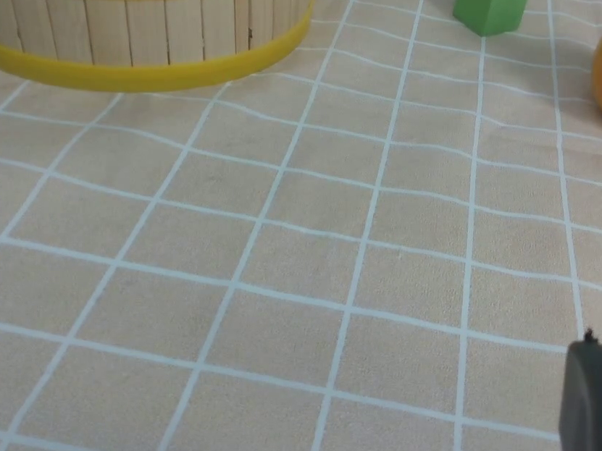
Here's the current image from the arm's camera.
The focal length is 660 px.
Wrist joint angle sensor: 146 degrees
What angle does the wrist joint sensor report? The wrist joint sensor reports 146 degrees.
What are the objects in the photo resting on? They are resting on a beige cloth with pale blue grid lines.
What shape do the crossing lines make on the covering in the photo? The crossing lines make roughly square shapes.
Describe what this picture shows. A beige cloth with a pale blue grid has a round wooden-slatted object with a yellow rim at the top left, a green object and part of an orange one at the top right, and a dark gripper part at the lower right edge.
Find the distance between the steamer @ 115,27 and the camera. (in mm) Digits only. 343
